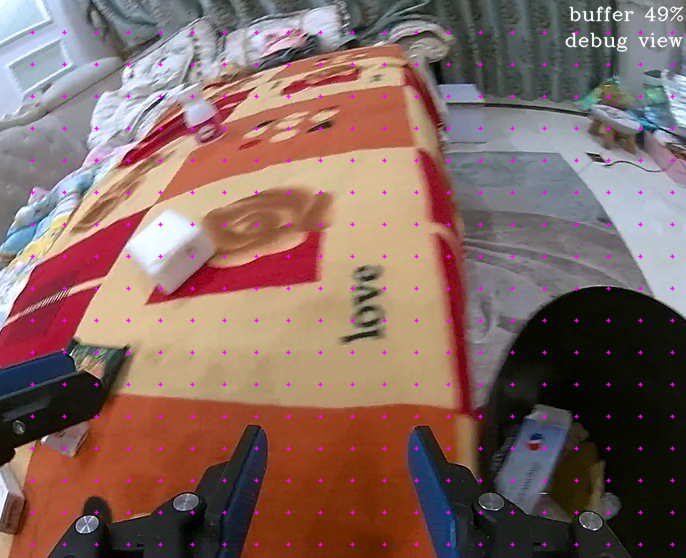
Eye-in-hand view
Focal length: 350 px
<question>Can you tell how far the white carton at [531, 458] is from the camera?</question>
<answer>It's about 23.8 centimetres away.</answer>
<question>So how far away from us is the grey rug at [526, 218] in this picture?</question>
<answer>Roughly 94.7 centimetres.</answer>
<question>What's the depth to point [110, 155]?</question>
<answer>The depth is 110.6 centimetres.</answer>
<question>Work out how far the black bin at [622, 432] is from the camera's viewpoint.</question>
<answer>It's about 22.2 centimetres away.</answer>
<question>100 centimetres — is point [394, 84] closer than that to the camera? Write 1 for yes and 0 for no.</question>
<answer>1</answer>
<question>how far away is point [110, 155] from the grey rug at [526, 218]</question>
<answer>Close to 149.5 centimetres.</answer>
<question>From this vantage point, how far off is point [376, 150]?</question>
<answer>Somewhere near 34.4 centimetres.</answer>
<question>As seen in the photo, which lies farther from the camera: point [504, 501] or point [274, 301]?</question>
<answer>That's point [274, 301].</answer>
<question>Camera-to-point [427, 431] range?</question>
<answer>About 10.8 centimetres.</answer>
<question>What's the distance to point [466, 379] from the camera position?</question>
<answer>I'd say 16.9 centimetres.</answer>
